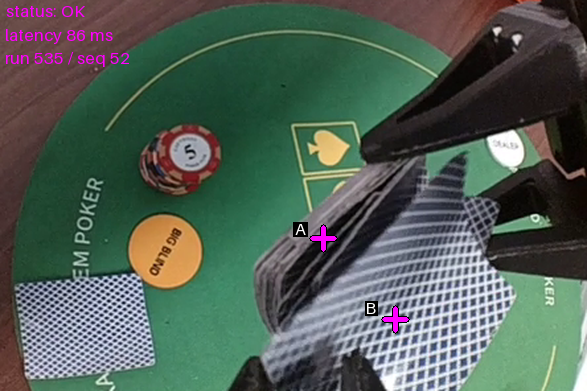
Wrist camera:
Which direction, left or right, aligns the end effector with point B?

That's right.

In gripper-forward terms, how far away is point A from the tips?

Roughly 2.9 cm ahead of the tips.

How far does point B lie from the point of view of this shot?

The camera is 11.0 cm from point B.

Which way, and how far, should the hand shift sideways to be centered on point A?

Just about 0.4 cm right.

